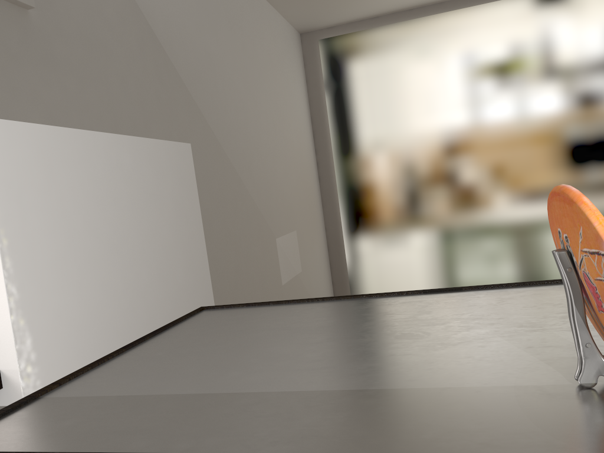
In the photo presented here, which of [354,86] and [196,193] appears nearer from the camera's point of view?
[196,193]

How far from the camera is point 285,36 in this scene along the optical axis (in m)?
4.02

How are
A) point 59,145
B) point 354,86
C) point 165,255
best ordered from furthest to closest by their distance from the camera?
1. point 354,86
2. point 165,255
3. point 59,145

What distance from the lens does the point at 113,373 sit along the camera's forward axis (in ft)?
2.44

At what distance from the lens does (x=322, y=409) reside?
1.72 feet

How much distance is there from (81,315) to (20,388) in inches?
10.9

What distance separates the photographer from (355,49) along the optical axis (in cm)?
435

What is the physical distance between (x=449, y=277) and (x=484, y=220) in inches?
21.5

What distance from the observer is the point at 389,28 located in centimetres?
427

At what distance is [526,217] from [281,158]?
6.61ft

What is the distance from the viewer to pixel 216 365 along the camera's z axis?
28.2 inches

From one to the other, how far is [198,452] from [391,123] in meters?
4.09

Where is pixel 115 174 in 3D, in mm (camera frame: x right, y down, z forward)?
(-629, -176, 1764)

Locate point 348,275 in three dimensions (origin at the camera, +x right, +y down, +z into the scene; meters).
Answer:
(0.41, 0.42, 4.53)

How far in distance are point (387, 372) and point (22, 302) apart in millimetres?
1087

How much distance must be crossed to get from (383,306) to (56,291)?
3.17 ft

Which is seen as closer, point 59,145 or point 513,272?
point 59,145

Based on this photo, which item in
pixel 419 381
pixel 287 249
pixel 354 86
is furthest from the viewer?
pixel 354 86

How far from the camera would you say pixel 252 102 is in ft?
10.3

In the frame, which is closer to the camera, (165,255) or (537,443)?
(537,443)

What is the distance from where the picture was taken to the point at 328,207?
4553 millimetres

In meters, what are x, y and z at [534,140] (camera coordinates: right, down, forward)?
(1.80, -0.66, 4.05)

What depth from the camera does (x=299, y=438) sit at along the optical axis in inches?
18.3
